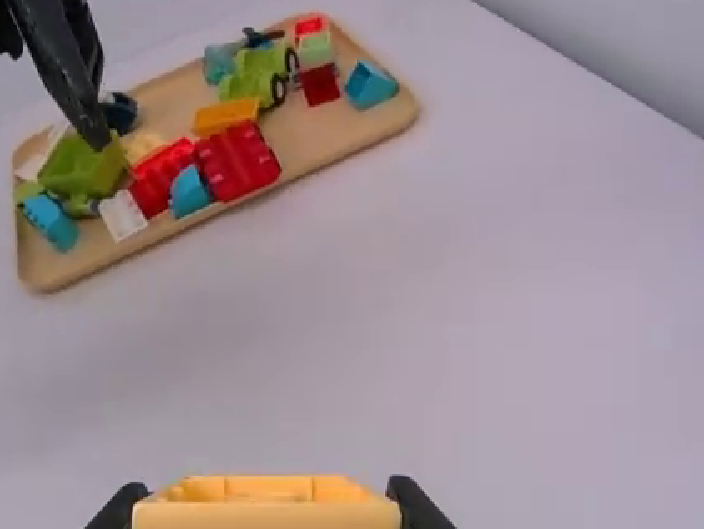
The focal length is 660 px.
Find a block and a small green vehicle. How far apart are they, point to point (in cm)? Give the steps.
Block: at (369, 85), depth ≈ 57.9 cm
Small green vehicle: at (266, 65), depth ≈ 64.8 cm
Difference in the image plane ≈ 10.0 cm
Depth difference = 64.8 - 57.9 = 6.9 cm
Straight-line distance = √(difference in the image plane² + depth difference²) = √(10.0² + 6.9²) = 12.1 cm
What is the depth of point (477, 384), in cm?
37.9
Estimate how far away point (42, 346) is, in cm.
51.3
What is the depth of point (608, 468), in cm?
32.7
